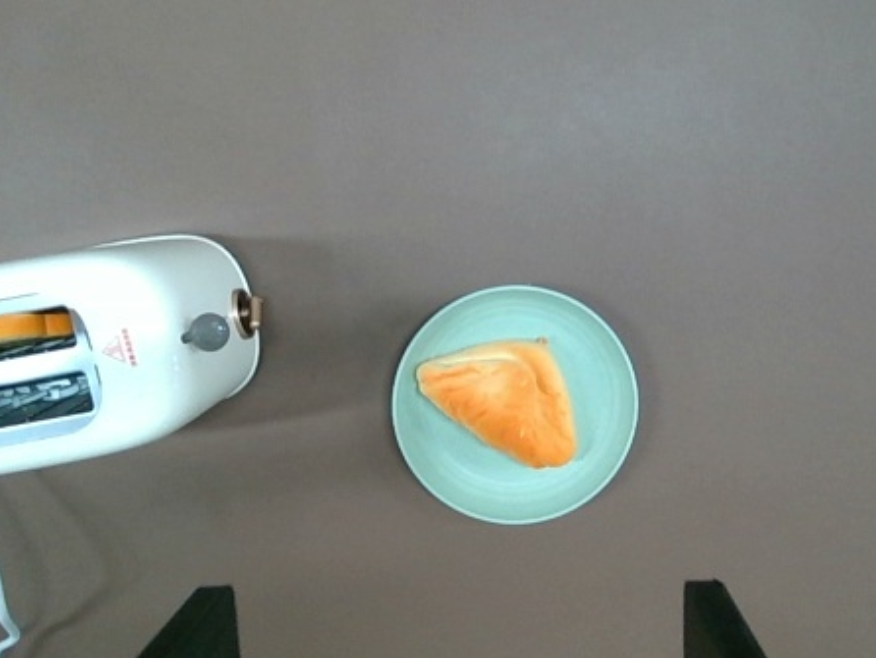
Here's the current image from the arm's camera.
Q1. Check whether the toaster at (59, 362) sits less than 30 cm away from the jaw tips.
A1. nope

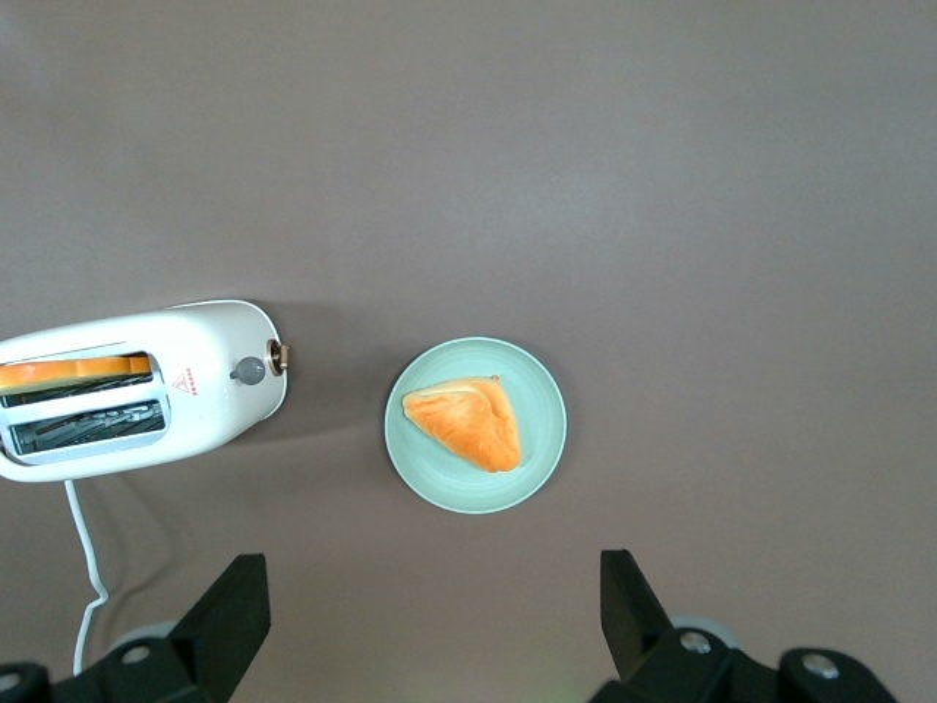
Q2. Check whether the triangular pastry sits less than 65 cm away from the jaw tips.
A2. yep

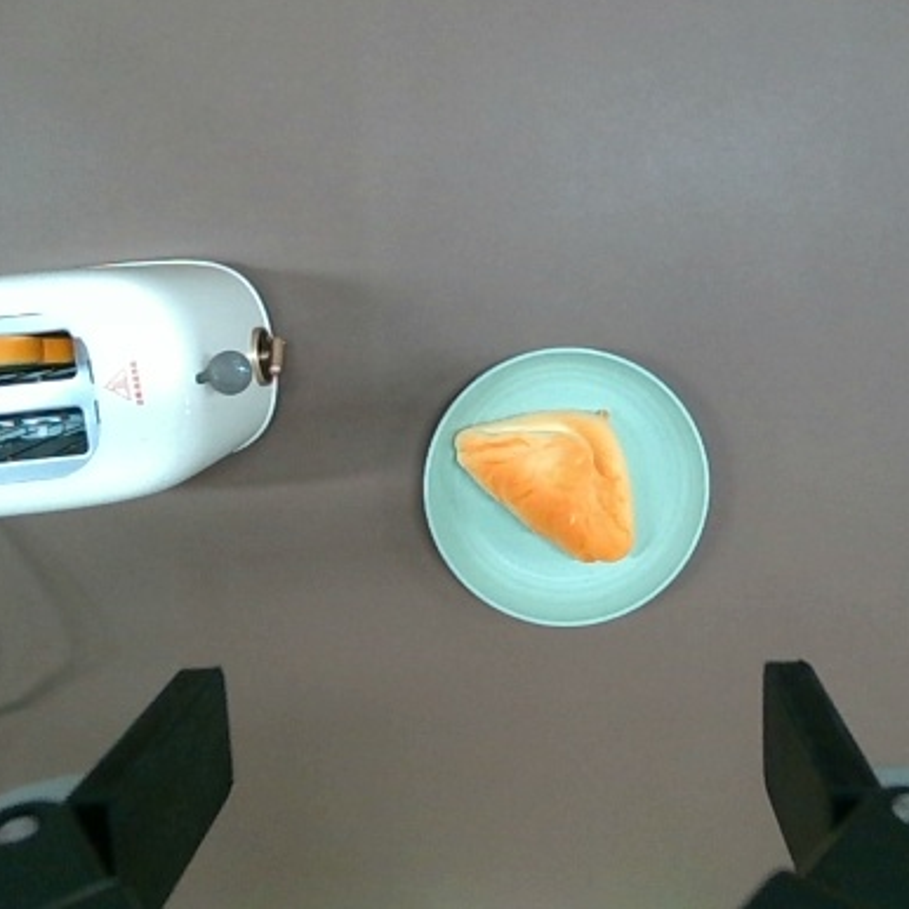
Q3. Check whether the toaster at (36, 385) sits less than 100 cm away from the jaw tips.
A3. yep

